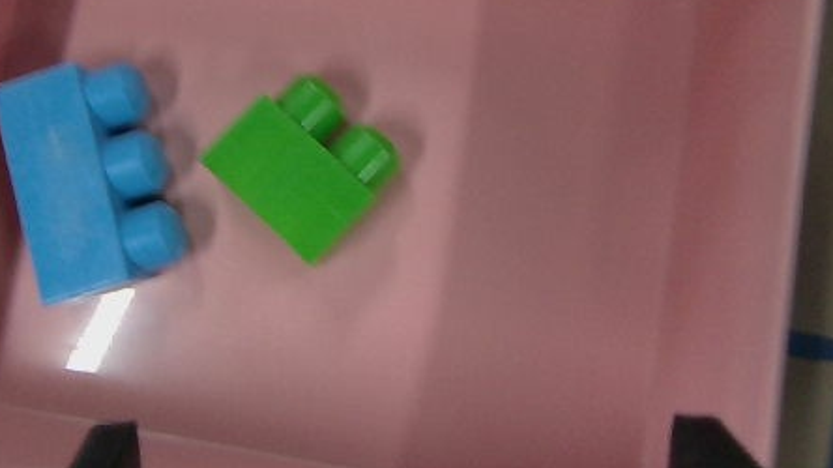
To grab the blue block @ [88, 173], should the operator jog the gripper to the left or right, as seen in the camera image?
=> left
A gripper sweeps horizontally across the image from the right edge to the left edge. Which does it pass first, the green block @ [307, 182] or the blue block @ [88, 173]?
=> the green block
